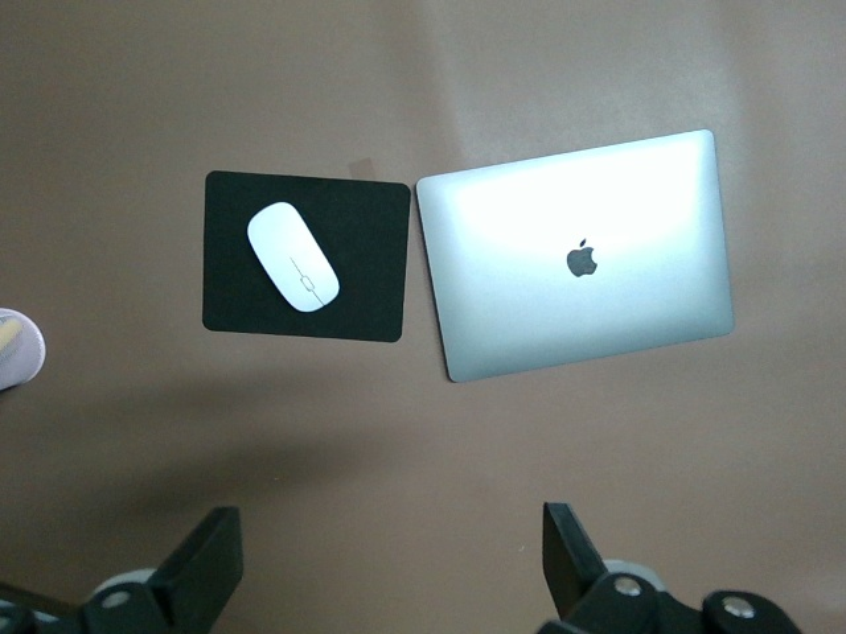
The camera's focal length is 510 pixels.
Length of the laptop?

around 302 millimeters

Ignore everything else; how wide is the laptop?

around 209 millimeters

